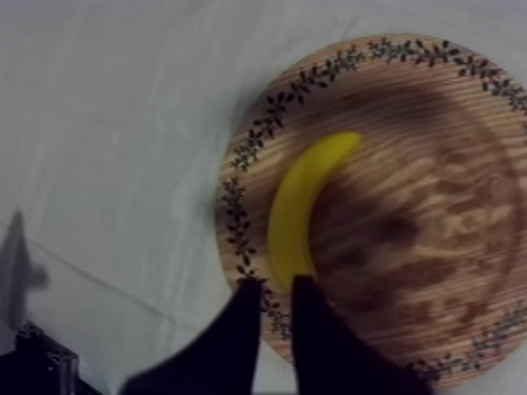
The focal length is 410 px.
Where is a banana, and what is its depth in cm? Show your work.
Pixel: (307, 174)
Edges: (279, 284), (328, 135)
Size in pixels = √((328 − 279)² + (284 − 135)²) = 157 px
Physical size ≈ 12.6 cm
Distance = focal length × physical size / size in pixels = 410 × 12.6 / 157 = 32.9 cm
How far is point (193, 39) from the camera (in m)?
0.371
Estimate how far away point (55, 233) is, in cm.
42.2
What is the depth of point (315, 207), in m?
0.341
